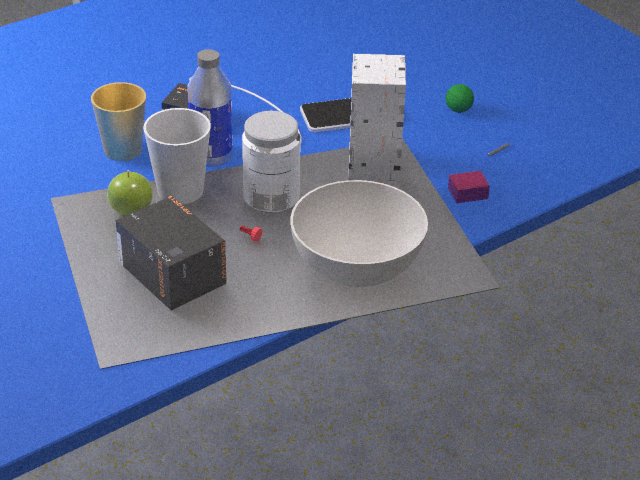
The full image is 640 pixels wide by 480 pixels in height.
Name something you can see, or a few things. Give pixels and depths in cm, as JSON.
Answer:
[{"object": "jar", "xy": [271, 161], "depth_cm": 184.0}, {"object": "cup", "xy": [178, 160], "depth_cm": 185.3}]

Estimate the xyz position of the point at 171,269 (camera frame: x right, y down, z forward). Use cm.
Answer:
(-18.0, 3.6, 170.0)

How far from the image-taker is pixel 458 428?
2.826 meters

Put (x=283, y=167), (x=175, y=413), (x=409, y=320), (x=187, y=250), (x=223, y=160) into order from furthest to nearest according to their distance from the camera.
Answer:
1. (x=409, y=320)
2. (x=175, y=413)
3. (x=223, y=160)
4. (x=283, y=167)
5. (x=187, y=250)

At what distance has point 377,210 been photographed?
72.63 inches

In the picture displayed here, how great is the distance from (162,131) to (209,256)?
0.256m

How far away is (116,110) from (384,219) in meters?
0.439

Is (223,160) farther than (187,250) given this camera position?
Yes

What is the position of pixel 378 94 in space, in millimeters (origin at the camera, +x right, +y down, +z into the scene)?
(75, -187, 1795)

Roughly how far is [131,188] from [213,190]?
5.23 inches

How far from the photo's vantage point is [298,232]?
1.795 metres

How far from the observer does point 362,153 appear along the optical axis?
6.080 ft

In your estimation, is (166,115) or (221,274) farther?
(166,115)

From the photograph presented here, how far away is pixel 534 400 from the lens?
2893 mm

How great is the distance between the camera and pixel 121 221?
5.783 feet

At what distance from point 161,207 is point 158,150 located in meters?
0.099

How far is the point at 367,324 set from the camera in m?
3.068

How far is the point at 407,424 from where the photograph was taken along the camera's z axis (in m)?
2.832
